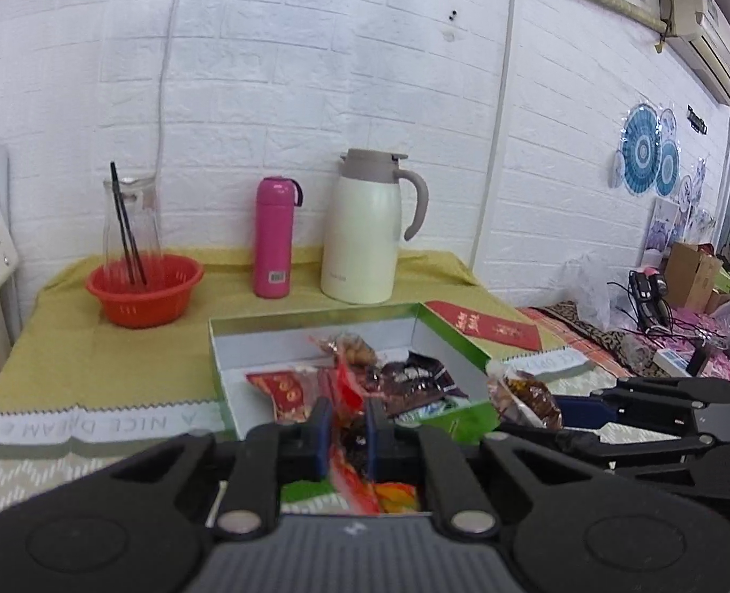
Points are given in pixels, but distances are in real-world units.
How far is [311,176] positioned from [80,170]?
418mm

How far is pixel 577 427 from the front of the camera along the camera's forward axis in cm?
19.1

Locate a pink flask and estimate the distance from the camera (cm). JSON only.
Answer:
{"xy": [273, 237], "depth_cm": 63.3}

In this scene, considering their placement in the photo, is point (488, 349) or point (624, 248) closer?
point (488, 349)

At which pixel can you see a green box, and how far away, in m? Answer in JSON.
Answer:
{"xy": [458, 343], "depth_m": 0.472}

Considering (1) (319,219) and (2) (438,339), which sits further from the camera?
(1) (319,219)

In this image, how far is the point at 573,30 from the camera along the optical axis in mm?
766

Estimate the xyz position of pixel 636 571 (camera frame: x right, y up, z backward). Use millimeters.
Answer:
(42, -41, -39)

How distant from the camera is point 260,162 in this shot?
2.123 feet

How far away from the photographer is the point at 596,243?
1100 mm

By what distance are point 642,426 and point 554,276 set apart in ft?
3.253

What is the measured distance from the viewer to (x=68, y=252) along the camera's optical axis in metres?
0.557

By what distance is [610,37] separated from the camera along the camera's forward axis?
81.5 cm

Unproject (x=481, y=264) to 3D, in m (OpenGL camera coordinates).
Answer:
(0.280, 0.079, -0.930)

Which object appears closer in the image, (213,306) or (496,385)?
(496,385)

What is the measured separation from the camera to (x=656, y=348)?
0.832 m

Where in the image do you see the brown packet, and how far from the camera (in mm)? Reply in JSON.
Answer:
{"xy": [527, 391], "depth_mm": 187}

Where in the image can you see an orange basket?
[145,290]

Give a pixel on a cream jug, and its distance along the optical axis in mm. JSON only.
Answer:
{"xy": [367, 226], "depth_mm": 649}

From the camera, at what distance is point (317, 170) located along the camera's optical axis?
694 millimetres

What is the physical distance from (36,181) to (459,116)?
0.820m

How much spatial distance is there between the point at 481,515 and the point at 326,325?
1.422ft

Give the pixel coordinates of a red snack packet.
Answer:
(354, 466)
